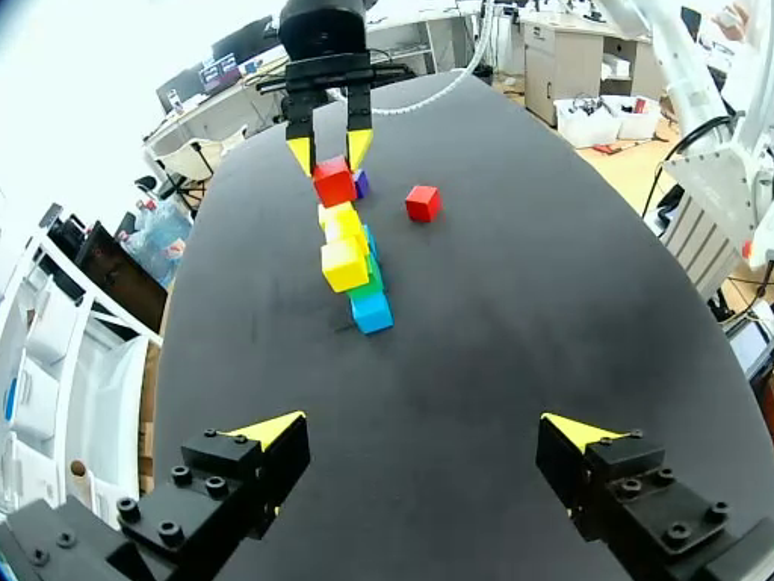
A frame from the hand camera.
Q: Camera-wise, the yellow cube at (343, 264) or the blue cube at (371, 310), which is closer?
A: the yellow cube
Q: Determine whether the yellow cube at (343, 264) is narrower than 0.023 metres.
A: no
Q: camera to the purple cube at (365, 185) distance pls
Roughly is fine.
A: about 0.42 metres
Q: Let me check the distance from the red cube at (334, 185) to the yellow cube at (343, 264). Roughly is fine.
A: about 0.07 metres
